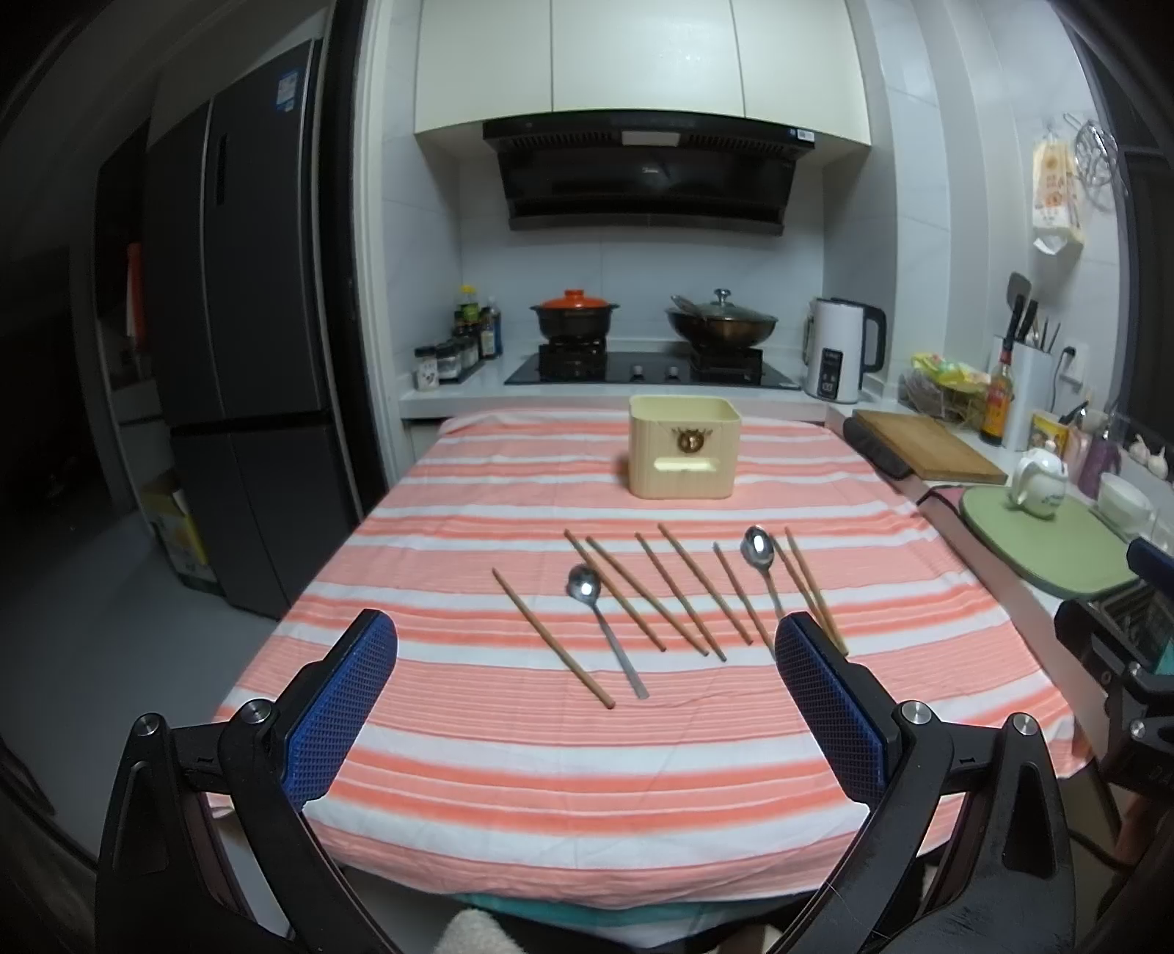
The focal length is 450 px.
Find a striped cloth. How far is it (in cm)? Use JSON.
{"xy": [486, 776], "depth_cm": 28.2}
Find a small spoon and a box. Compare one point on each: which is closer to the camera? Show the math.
Small spoon: pixel (585, 584), depth ≈ 47.3 cm
Box: pixel (682, 442), depth ≈ 62.9 cm
Comparison: 47.3 < 62.9
Answer: small spoon
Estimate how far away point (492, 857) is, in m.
0.22
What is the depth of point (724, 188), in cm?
109.8
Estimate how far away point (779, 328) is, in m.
1.42
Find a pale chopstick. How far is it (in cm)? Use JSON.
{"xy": [585, 677], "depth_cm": 37.4}
